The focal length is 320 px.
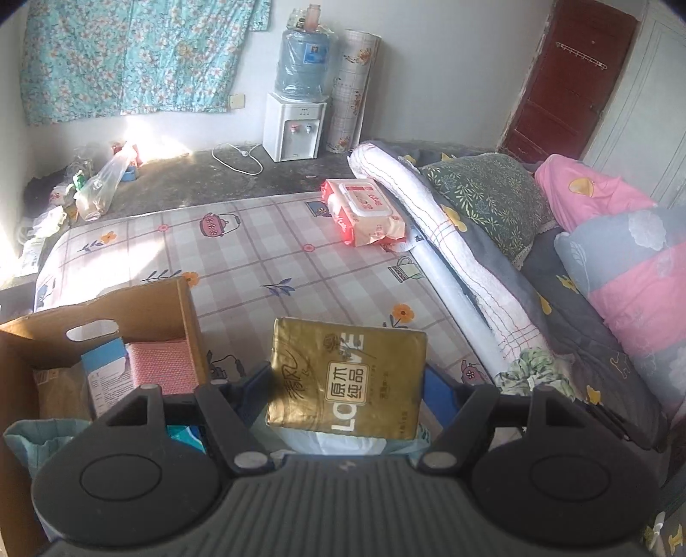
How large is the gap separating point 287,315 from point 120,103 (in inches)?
62.62

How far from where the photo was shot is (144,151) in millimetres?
1398

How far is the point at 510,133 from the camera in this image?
7.954 ft

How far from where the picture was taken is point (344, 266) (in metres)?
0.536

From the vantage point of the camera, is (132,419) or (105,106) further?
(105,106)

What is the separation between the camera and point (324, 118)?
5.484 ft

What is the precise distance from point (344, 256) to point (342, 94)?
4.784 feet

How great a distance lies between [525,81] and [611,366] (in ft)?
9.128

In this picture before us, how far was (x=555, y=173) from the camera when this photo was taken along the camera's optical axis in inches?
28.67

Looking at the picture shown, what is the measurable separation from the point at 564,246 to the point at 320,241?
547 mm

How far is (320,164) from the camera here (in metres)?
1.697

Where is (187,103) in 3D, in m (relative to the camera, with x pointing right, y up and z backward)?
(-0.838, 0.991, -1.316)

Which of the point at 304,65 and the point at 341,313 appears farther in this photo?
the point at 304,65

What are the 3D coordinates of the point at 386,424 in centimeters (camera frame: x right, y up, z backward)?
(1.6, -5.4, -12.2)

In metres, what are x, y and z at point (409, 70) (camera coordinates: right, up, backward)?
(0.410, 1.448, -1.701)

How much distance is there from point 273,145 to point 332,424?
5.735 feet

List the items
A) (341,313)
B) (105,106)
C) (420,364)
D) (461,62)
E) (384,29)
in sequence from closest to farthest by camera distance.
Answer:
(420,364) → (341,313) → (105,106) → (384,29) → (461,62)

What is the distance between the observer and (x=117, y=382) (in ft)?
0.978

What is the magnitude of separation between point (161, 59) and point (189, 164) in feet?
2.052

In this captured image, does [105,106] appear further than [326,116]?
No

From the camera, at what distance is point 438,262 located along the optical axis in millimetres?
553

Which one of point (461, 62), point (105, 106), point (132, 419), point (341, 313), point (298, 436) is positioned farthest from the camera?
point (461, 62)

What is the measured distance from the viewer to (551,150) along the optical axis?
213.3 centimetres
